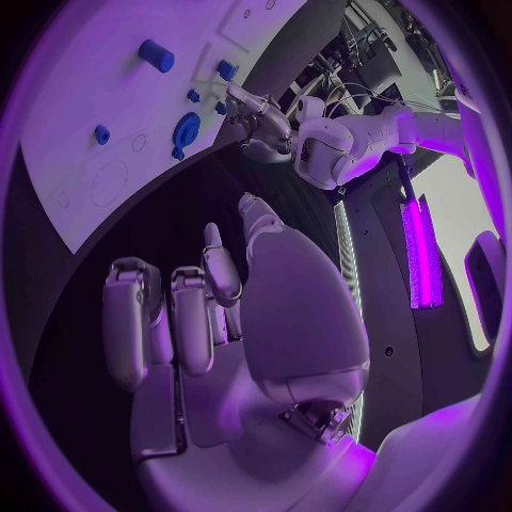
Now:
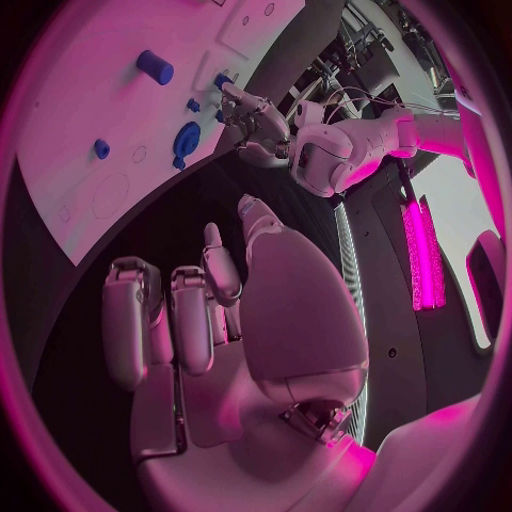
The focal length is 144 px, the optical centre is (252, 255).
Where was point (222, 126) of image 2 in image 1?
[222, 118]
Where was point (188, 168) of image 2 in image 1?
[187, 159]
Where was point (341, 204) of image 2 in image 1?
[341, 202]
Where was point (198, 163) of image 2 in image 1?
[198, 155]
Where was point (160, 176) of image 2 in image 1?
[159, 166]
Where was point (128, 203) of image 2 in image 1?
[127, 191]
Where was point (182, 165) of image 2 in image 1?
[181, 156]
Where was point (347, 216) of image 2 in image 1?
[346, 213]
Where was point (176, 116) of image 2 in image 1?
[176, 106]
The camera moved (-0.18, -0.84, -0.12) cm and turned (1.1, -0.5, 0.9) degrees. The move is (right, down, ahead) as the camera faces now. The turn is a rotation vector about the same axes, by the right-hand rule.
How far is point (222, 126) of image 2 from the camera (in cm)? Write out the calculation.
Same point in image 1: (222, 118)
Lens distortion: too large to triangulate
Depth by eye ≈ 30.6 cm
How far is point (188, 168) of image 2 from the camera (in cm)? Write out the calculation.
Same point in image 1: (187, 159)
Lens distortion: too large to triangulate
Depth by eye ≈ 31.6 cm
